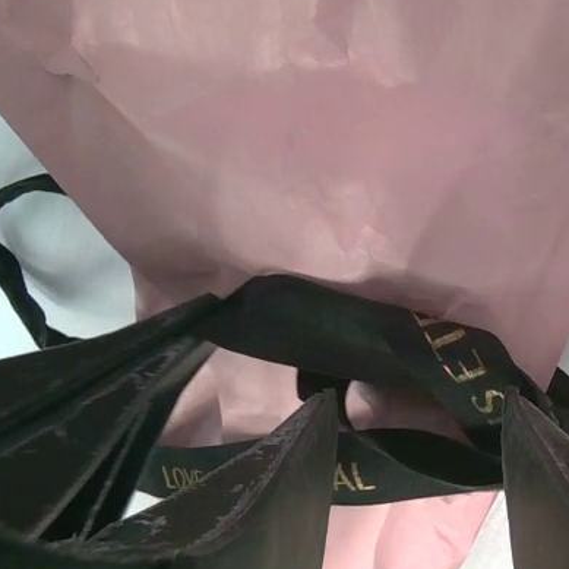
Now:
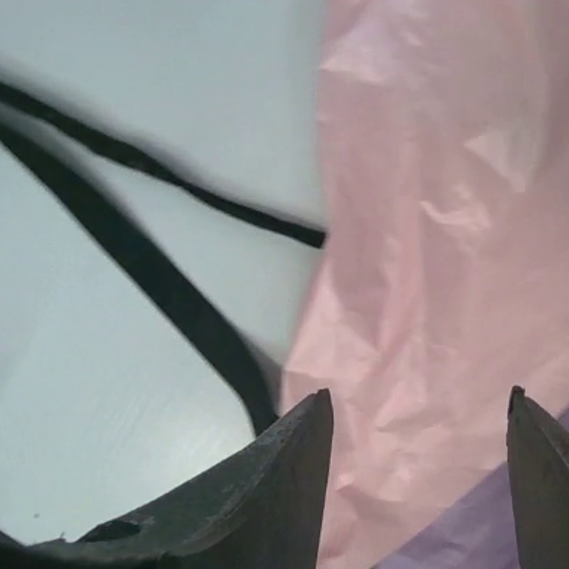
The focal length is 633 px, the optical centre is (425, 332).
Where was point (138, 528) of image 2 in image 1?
on the gripper
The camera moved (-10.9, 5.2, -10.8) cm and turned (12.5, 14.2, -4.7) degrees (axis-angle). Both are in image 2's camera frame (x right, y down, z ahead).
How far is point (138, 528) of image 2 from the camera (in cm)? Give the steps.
Match in image 1: it moves with the camera, so can't triangulate
Depth ~ 7.2 cm
